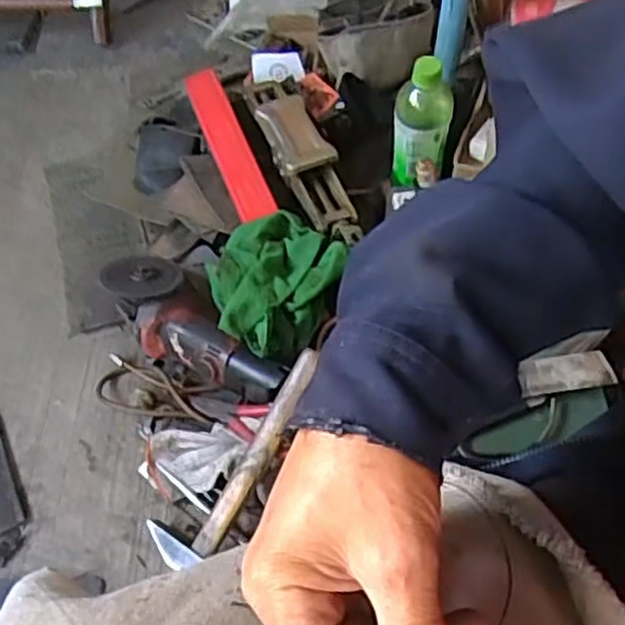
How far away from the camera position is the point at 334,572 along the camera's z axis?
25.5cm

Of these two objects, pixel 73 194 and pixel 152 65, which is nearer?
pixel 73 194

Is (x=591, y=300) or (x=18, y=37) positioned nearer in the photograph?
(x=591, y=300)

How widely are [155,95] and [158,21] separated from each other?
0.479 feet

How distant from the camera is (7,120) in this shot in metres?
1.039

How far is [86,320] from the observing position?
2.878 feet

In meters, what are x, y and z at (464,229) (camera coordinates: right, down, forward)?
(0.061, -0.033, 0.301)

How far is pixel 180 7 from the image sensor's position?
113.9 cm

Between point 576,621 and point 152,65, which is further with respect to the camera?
point 152,65

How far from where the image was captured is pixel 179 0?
1.140 metres

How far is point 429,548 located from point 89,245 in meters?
0.785

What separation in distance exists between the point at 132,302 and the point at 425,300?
1.892 feet

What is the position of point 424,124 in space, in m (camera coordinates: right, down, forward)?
(0.123, -0.207, 0.828)

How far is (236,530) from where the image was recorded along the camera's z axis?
734mm

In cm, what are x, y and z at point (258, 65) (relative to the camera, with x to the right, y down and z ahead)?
(-7.2, -32.7, 98.9)

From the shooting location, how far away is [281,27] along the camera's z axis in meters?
1.057

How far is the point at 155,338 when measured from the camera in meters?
0.804

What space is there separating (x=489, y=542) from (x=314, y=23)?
876 mm

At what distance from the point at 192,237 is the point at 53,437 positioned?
293 millimetres

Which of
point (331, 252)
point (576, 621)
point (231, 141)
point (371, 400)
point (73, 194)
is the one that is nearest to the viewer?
point (371, 400)

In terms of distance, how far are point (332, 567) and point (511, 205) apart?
161 millimetres

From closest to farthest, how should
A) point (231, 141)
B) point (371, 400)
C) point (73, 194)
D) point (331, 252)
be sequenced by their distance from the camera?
point (371, 400), point (331, 252), point (231, 141), point (73, 194)

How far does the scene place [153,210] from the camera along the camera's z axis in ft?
3.098
